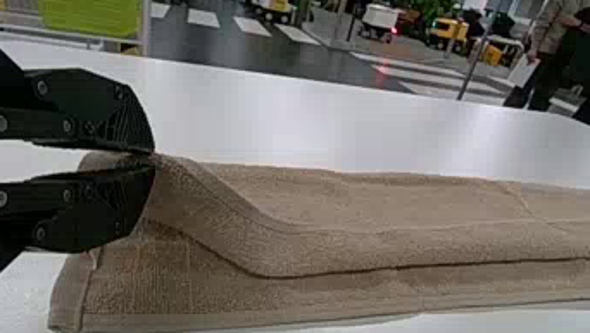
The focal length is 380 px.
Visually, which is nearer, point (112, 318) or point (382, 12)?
point (112, 318)

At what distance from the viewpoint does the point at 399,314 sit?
23.7 cm

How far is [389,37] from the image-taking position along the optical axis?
7.443m

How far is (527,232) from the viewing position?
332mm

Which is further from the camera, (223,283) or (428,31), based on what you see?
(428,31)

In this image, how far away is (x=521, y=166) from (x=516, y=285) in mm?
320

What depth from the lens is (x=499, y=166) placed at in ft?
1.738

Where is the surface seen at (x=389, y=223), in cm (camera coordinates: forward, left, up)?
(31.7, -7.8, -4.8)

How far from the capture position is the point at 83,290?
7.78 inches

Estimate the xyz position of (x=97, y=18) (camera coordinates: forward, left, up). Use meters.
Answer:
(1.335, 0.732, 0.550)

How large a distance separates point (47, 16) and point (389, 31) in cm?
703.5

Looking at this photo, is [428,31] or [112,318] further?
[428,31]

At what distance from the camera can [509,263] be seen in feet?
1.027

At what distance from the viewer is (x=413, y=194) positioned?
1.219 feet

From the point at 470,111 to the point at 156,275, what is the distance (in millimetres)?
746

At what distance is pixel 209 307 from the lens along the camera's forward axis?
0.683ft

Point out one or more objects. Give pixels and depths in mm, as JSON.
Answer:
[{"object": "towel", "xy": [328, 247], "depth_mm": 260}]

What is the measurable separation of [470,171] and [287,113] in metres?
0.256
